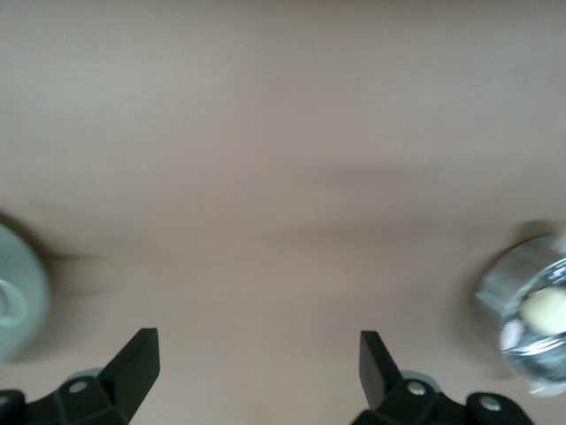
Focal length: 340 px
Give the depth of point (129, 200) relative to the camera.
1: 4.5 inches 2: 12.3 inches 3: 7.4 inches 4: 20.4 inches
=> 4: 20.4 inches
Please identify which of point (329, 256) and point (161, 60) is nearest the camera.
1: point (329, 256) 2: point (161, 60)
=> 2: point (161, 60)
Can you tell how far the bun at pixel (541, 310) is from the camera?
1: 5.0 inches 2: 23.2 inches 3: 10.8 inches 4: 49.7 inches
=> 2: 23.2 inches
Estimate the camera's range to point (523, 347).
1: 47.5 inches 2: 89.6 inches 3: 25.1 inches 4: 13.3 inches
=> 3: 25.1 inches
Point (542, 118) is how far from the camera?
1: 5.1 inches 2: 20.8 inches 3: 2.5 inches 4: 10.3 inches
=> 2: 20.8 inches
What is the Euclidean distance between the bun at pixel (541, 310) and point (523, 347)?
1: 3.9 inches 2: 1.7 inches 3: 2.5 inches
=> 1: 3.9 inches
